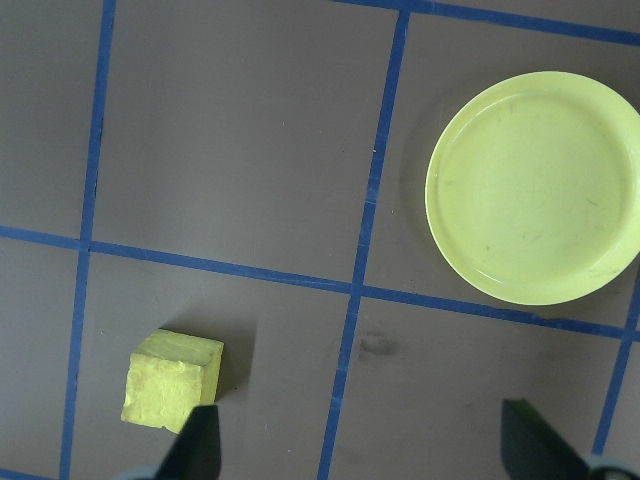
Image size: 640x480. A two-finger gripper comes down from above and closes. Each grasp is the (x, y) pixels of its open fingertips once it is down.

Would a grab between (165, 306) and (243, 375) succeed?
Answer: No

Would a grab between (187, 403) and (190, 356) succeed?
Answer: No

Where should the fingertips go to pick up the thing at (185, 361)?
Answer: [[131, 344], [218, 404]]

